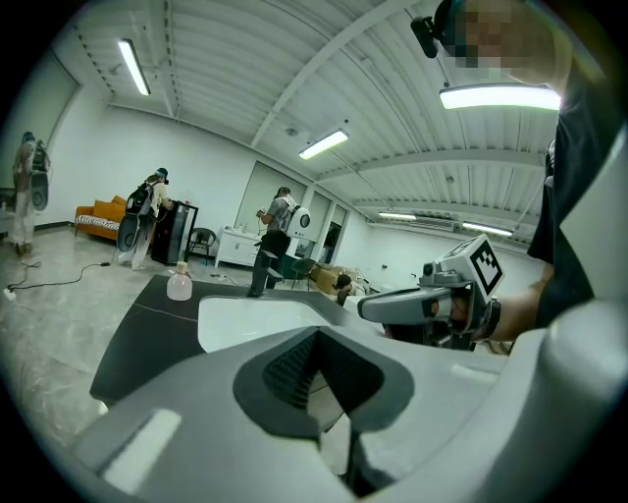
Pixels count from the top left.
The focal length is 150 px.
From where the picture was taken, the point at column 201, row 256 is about 2.7 m away.
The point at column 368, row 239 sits 5.5 m from the camera.
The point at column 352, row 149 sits 2.3 m from the camera.
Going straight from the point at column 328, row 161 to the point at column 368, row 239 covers 3.5 m.
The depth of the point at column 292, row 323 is 0.5 m.
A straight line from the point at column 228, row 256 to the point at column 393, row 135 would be 3.5 m long.
